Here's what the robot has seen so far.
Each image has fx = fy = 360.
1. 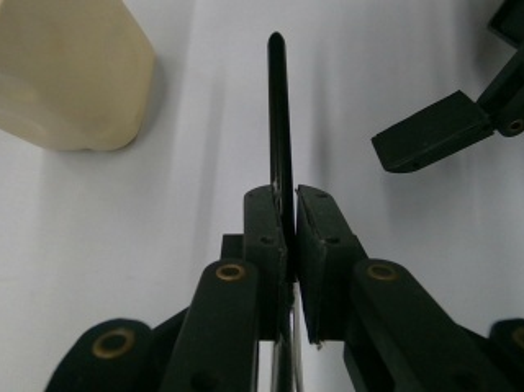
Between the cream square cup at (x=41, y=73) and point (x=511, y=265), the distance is 9.0 inches.
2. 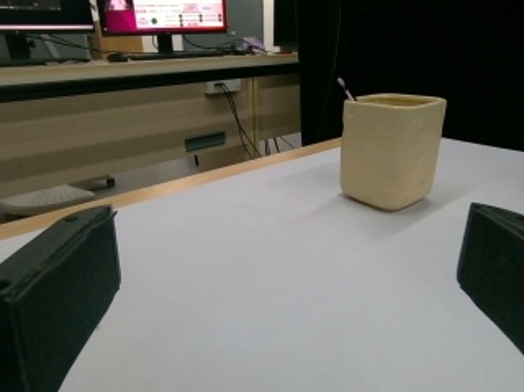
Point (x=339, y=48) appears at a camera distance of 49.7 inches.
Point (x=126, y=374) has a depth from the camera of 7.7 inches.
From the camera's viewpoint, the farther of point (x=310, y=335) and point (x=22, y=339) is point (x=310, y=335).
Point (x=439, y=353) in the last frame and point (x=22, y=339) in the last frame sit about 8.6 inches from each other.
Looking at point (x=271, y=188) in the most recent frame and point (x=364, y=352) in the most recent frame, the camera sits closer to point (x=364, y=352) in the most recent frame.
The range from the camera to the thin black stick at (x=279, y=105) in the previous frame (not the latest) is 4.3 inches.
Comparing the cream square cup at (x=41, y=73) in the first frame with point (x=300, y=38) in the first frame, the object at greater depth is point (x=300, y=38) in the first frame.
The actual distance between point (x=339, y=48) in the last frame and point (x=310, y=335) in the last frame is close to 48.5 inches.
